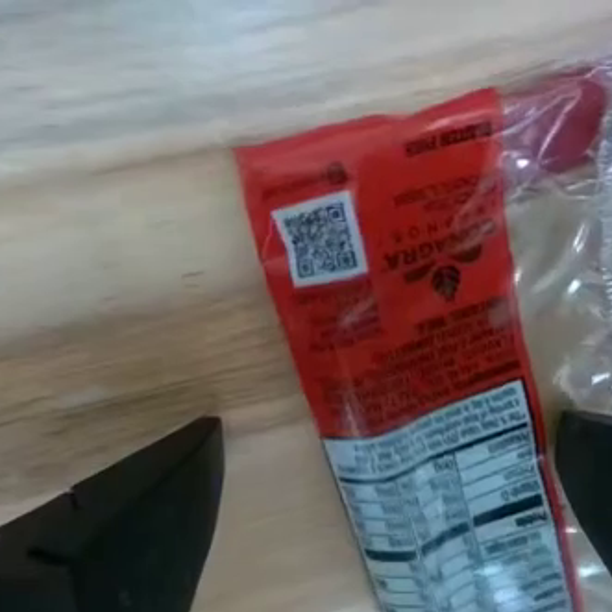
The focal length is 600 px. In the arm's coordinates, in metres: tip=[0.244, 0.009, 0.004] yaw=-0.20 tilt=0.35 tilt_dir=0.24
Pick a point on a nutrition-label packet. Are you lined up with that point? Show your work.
Nutrition-label packet: at (439, 479)
Spot straight below the gripper: (385, 444)
Gap right in the picture ~ 0.008 m
Gap up in the picture ~ -0.005 m
Picture right, in the arm's axes = (cos(yaw), sin(yaw)) = (cos(-0.20), sin(-0.20)) = (0.980, -0.199)
Picture up, in the arm's axes = (-sin(yaw), cos(yaw)) = (0.199, 0.980)
Move = gap right * picture right + gap up * picture up = 0.008 * (0.980, -0.199) + (-0.005) * (0.199, 0.980) = (0.007, -0.006) m
Goal = tip + move = (0.244, 0.009) + (0.007, -0.006) = (0.251, 0.003) m
Length of the move = sqrt(0.007**2 + (-0.006)**2) = 0.009 m
Lined up (within 0.02 m)? 0.009 < 0.02, so yes
